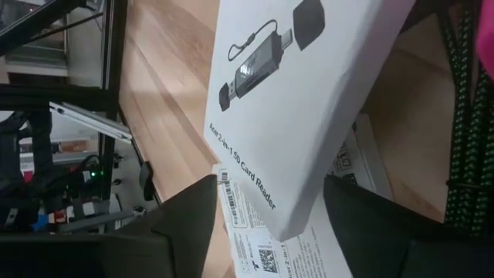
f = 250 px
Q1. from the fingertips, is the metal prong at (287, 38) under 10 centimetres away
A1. Yep

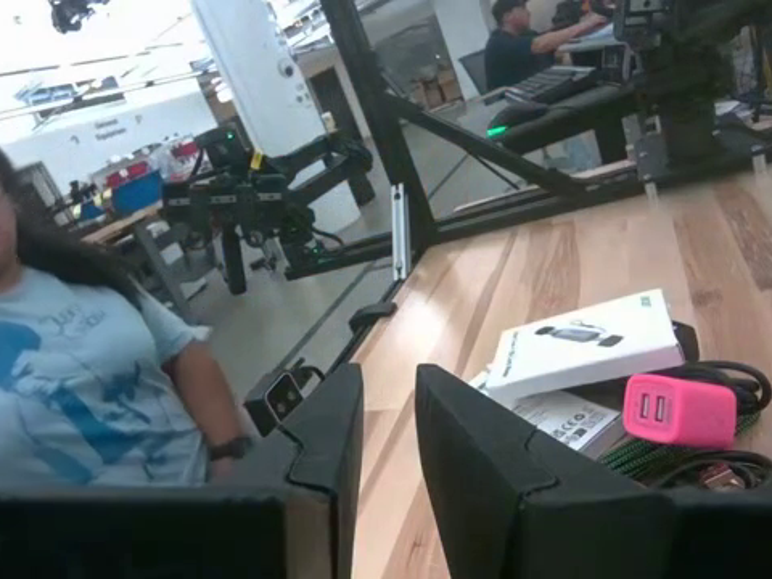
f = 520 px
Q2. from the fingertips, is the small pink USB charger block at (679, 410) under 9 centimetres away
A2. Nope

